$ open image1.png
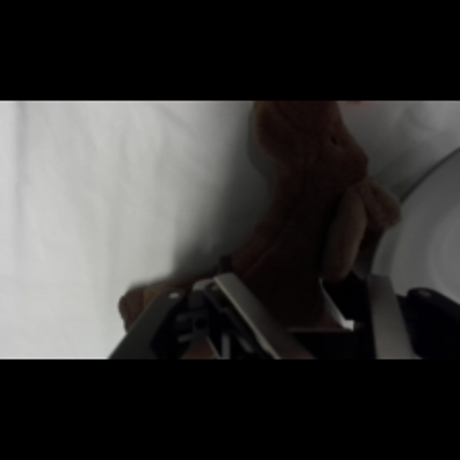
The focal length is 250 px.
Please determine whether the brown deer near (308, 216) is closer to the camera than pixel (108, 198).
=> yep
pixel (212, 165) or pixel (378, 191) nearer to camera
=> pixel (378, 191)
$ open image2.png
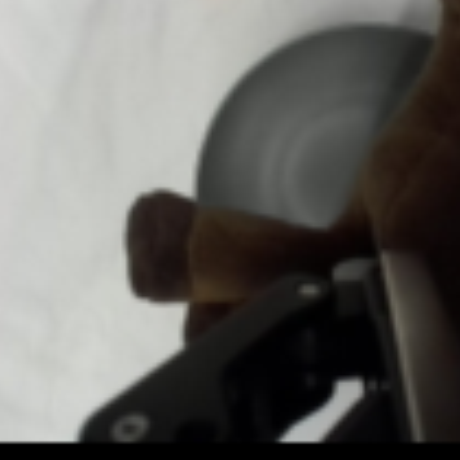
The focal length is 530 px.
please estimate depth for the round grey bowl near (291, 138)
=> 31.7 centimetres or so.
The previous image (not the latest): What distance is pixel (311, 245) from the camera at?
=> Approximately 13.2 centimetres.
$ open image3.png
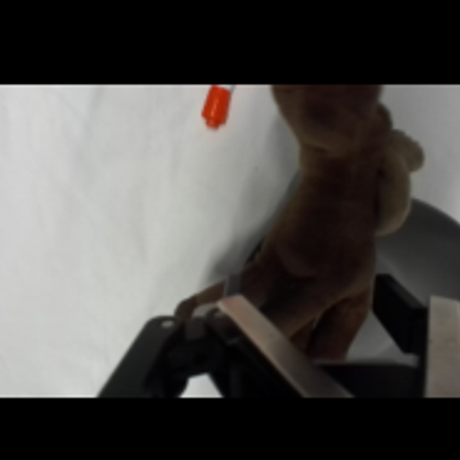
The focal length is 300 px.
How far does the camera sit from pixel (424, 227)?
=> Close to 21.7 centimetres.
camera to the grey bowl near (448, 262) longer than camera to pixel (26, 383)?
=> nope
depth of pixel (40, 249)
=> Somewhere near 27.6 centimetres.
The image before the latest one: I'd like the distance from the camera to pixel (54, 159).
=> About 35.0 centimetres.
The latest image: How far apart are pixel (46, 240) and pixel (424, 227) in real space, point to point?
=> I'd say 31.1 centimetres.
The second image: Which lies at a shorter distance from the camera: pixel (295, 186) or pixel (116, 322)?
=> Pixel (295, 186) is nearer the lens.
